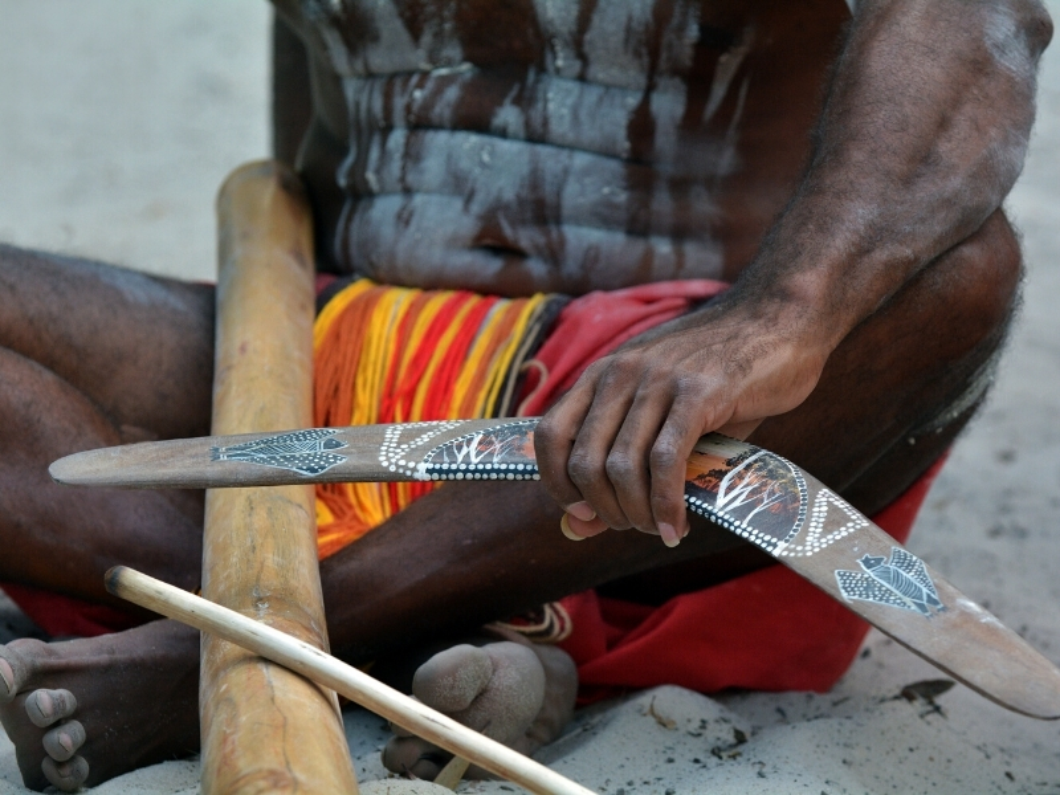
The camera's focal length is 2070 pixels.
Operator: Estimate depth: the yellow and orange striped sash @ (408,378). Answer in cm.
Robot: 131 centimetres
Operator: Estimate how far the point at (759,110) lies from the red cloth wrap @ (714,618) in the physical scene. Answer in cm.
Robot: 32 centimetres
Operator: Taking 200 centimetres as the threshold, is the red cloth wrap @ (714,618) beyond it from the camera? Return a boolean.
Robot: False
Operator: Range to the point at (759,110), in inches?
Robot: 52 inches
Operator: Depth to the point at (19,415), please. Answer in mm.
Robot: 1221 millimetres
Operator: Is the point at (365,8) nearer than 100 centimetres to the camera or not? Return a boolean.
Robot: False
